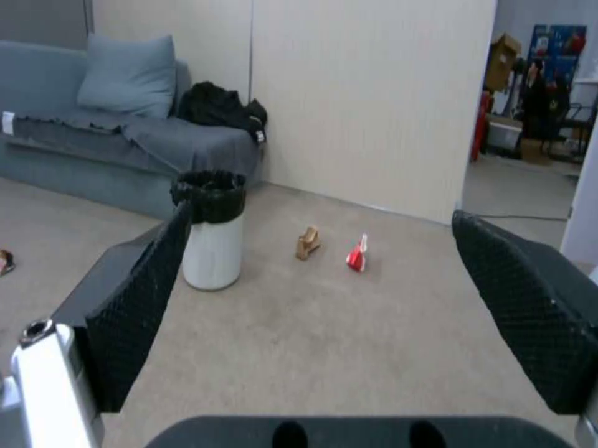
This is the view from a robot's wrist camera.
How far is the surface at (347, 152) from me, looking through this camera?
~182 cm.

How far back from the lens is the surface at (279, 142)?
~197 cm.

For my depth test, please say which of the surface at (508, 145) and the surface at (265, 79) is the farther object.
The surface at (508, 145).

Depth check: is the surface at (112, 157) in front of the surface at (381, 284) from the camera's point of view? Return a boolean.
False

